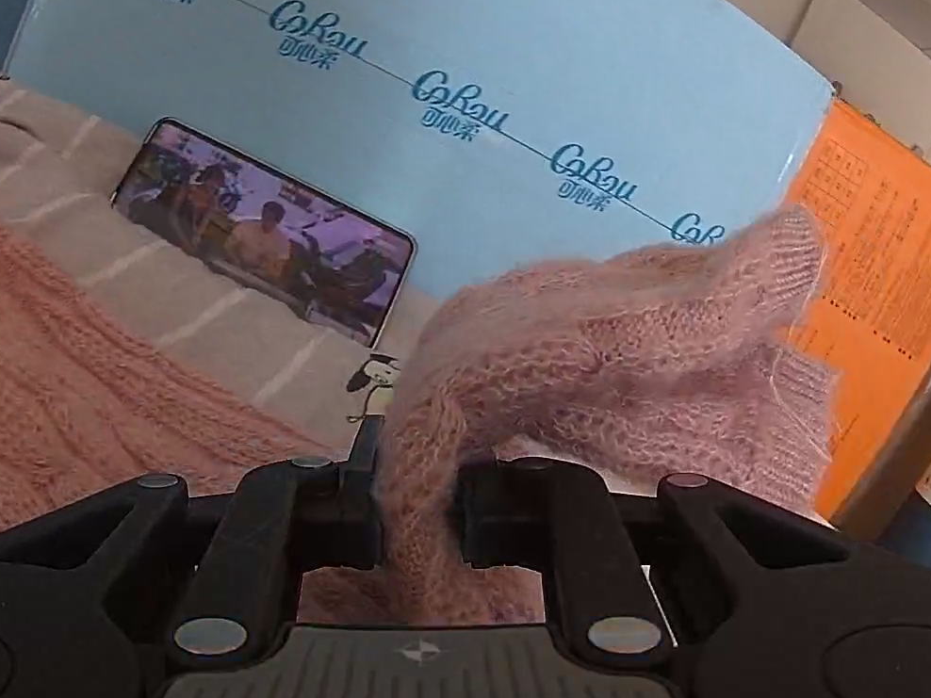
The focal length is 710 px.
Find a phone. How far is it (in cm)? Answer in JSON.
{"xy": [257, 225], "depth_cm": 36.8}
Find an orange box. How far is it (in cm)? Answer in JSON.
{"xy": [906, 242], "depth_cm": 42.8}
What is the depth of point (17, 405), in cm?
16.3
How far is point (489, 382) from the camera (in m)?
0.110
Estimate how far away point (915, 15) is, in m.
3.064
